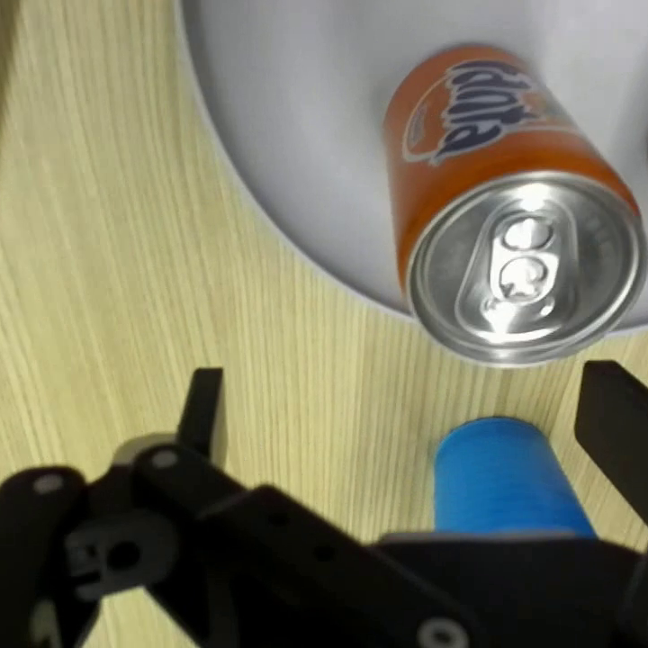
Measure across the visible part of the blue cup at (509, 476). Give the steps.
True size ≈ 5.9 cm
Opposite edges: (433, 474), (567, 478)
Apparent size = √((567 - 433)² + (478 - 474)²) = 134 px
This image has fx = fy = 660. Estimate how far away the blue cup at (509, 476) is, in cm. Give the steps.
Depth = focal length · true size / apparent size = 660 · 5.9 / 134 = 29.1 cm
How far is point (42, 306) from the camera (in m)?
0.30
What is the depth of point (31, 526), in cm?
9.5
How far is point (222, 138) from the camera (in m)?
0.23
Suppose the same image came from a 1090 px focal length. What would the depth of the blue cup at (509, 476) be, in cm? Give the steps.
Depth = focal length · true size / apparent size = 1090 · 5.9 / 134 = 48.0 cm
